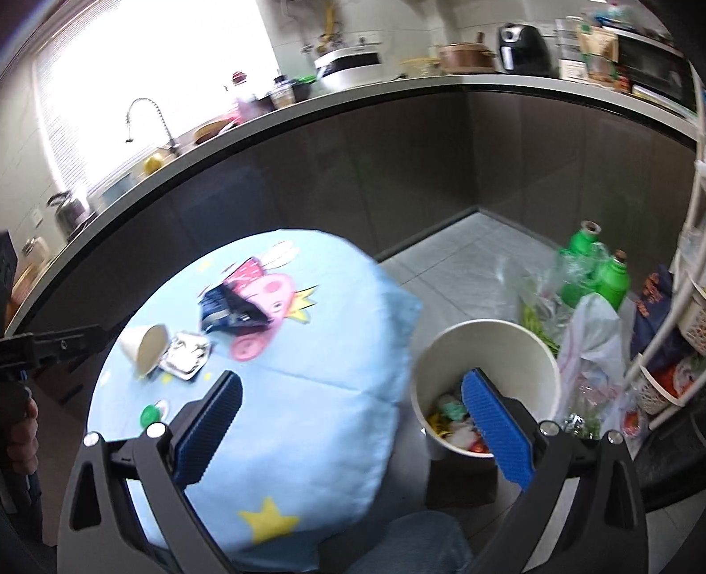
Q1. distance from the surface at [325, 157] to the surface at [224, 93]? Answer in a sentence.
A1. I'd say 76.1cm.

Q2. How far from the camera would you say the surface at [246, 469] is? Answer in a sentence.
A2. That's 18.8cm.

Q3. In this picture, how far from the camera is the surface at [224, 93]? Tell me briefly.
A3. 102.4cm, roughly.

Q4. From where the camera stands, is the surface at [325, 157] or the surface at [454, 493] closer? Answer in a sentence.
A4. The surface at [454, 493] is closer to the camera.

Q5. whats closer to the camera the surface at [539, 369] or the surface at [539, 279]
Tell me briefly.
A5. The surface at [539, 369], by the look of it.

